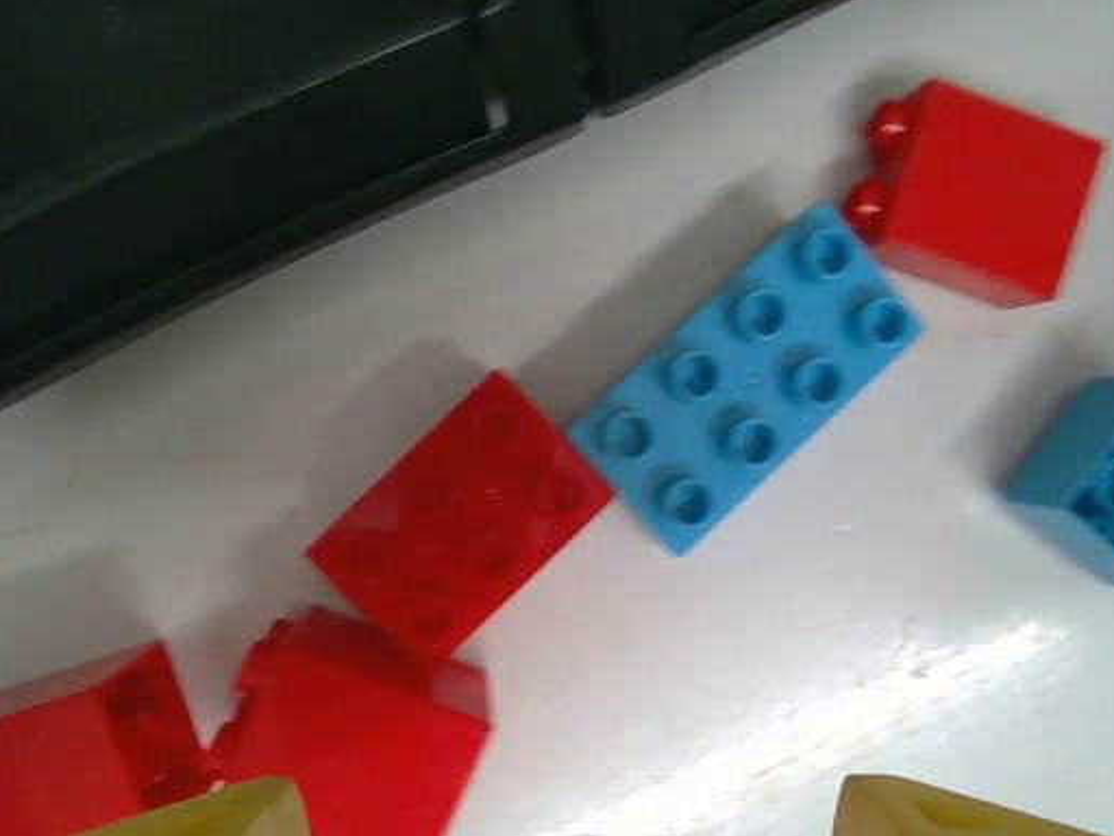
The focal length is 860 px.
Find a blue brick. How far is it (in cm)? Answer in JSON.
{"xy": [799, 332], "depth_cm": 15.6}
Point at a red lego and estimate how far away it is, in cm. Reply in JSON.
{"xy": [973, 199], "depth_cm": 16.1}
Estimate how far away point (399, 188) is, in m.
0.14
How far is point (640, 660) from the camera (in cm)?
17.8
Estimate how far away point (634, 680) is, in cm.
17.9
